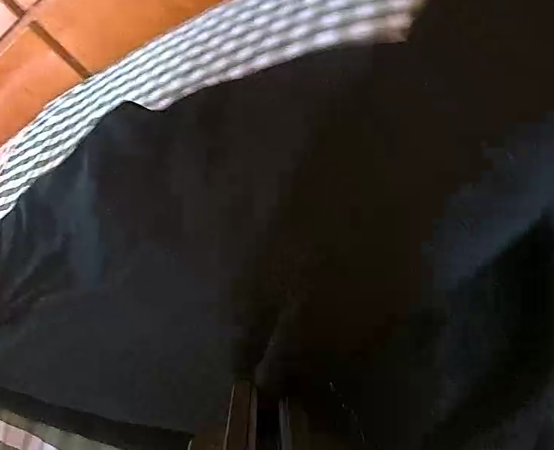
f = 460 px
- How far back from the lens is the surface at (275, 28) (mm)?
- ~388 millimetres.
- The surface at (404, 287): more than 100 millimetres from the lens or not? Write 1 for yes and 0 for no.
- 1
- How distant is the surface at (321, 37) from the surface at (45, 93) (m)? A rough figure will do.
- ~0.63 metres.
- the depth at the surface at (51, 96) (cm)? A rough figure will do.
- ~76 centimetres.
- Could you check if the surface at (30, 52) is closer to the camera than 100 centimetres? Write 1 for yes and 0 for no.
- 1
